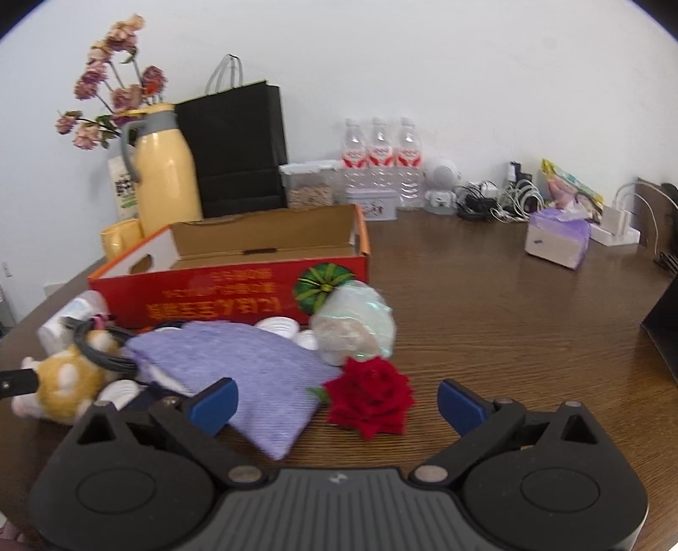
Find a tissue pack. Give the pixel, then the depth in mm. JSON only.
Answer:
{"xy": [556, 238], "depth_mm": 415}

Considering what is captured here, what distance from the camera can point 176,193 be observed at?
1.857 ft

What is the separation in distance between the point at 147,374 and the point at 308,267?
0.164 meters

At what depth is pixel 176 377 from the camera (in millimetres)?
177

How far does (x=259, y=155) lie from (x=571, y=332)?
0.647 m

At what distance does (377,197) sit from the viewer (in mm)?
649

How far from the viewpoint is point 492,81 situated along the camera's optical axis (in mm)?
623

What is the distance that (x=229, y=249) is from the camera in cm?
52.0

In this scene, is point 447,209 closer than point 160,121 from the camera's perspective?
No

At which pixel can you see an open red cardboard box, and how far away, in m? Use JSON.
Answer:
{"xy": [229, 297], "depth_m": 0.299}

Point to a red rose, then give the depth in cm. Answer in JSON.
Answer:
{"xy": [371, 399], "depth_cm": 18.1}

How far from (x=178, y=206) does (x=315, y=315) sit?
48.6cm

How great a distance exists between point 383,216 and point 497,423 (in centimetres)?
61.8

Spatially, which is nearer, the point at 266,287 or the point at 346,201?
the point at 266,287

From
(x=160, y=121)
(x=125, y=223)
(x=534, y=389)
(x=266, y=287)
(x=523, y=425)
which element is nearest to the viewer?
(x=523, y=425)

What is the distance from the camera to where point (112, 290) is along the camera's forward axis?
29.6cm

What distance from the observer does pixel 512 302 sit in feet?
1.082

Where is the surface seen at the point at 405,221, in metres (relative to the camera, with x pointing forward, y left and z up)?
(0.646, -0.137, 0.113)

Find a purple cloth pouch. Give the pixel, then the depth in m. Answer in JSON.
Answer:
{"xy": [237, 365], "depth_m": 0.202}

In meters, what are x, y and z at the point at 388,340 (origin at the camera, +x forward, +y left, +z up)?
(0.229, -0.037, -0.048)

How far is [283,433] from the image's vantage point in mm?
172
